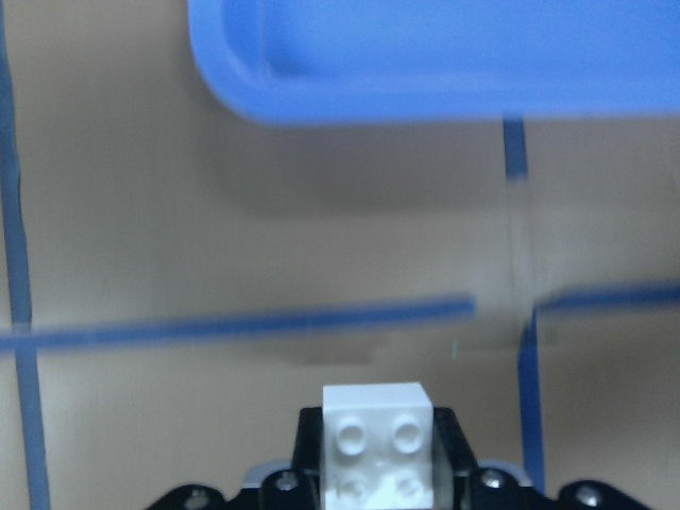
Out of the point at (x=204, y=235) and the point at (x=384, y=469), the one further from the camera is the point at (x=204, y=235).
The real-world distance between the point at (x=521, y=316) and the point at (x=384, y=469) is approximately 12.2 cm.
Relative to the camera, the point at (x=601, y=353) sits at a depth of 23.7 cm.
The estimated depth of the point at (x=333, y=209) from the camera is 23.2 cm.
